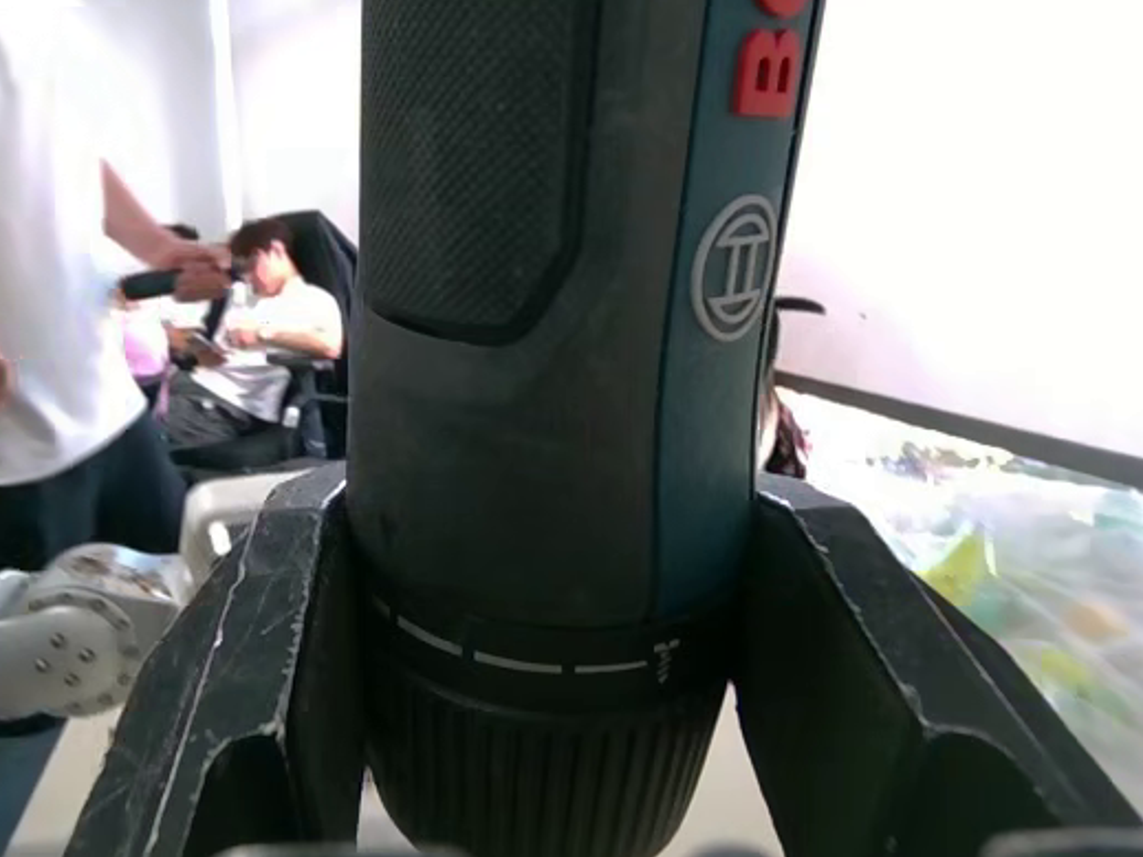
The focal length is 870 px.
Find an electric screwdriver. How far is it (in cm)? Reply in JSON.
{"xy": [589, 51], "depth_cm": 5.9}
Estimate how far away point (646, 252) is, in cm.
6.3
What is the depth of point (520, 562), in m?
0.07
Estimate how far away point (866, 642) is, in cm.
6.3
